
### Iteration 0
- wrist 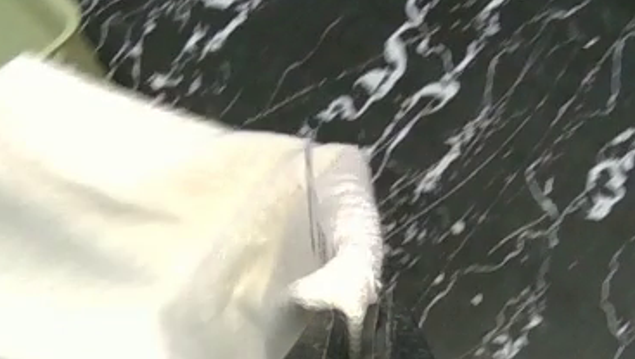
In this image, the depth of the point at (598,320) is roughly 431 mm.
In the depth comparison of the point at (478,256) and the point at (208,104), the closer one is the point at (478,256).

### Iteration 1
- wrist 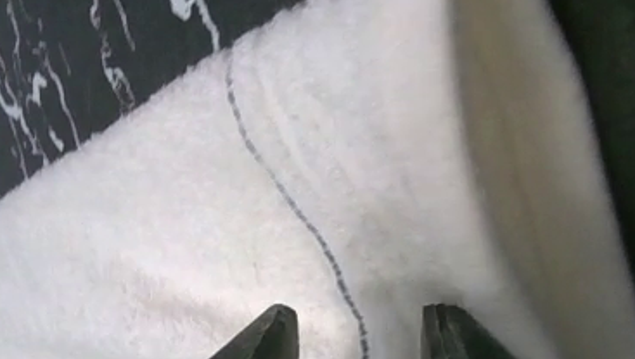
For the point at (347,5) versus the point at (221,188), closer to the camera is the point at (347,5).
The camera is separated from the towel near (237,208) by 199 mm.
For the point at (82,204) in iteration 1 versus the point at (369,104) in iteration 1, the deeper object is the point at (82,204) in iteration 1.

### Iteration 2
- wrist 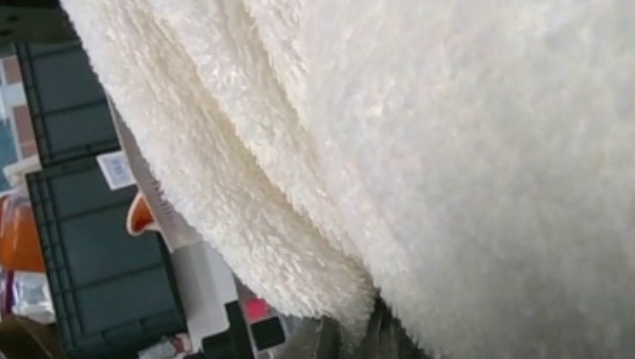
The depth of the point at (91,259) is 2475 mm.
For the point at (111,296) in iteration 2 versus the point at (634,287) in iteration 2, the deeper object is the point at (111,296) in iteration 2.
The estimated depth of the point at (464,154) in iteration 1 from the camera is 133 mm.
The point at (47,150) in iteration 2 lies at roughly 2616 mm from the camera.
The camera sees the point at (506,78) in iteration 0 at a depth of 510 mm.
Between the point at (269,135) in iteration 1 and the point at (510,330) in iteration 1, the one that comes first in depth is the point at (510,330) in iteration 1.
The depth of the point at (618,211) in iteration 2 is 69 mm.
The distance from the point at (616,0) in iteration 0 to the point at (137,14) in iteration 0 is 349 mm.
